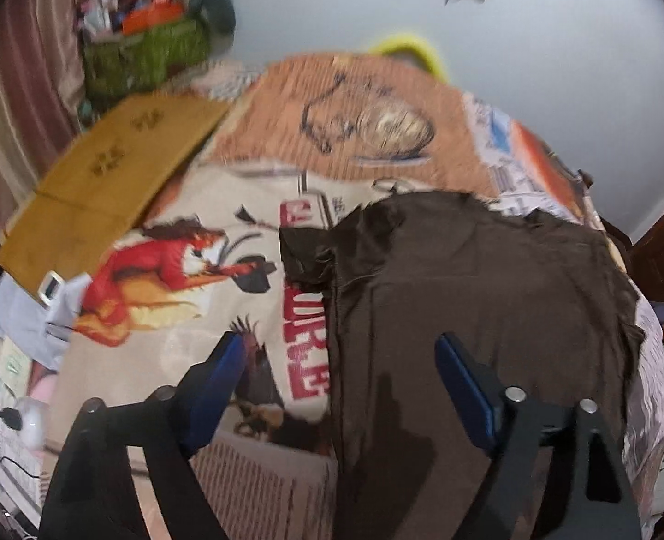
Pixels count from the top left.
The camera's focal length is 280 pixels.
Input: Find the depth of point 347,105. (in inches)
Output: I'd estimate 16.9 in.
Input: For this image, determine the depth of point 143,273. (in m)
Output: 0.191 m from the camera.
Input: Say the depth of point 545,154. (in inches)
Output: About 18.1 in from the camera.
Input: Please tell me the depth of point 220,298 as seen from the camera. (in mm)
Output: Close to 195 mm.
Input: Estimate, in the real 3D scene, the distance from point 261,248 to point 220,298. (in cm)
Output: About 7.4 cm apart.
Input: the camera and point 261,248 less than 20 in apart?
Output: Yes.
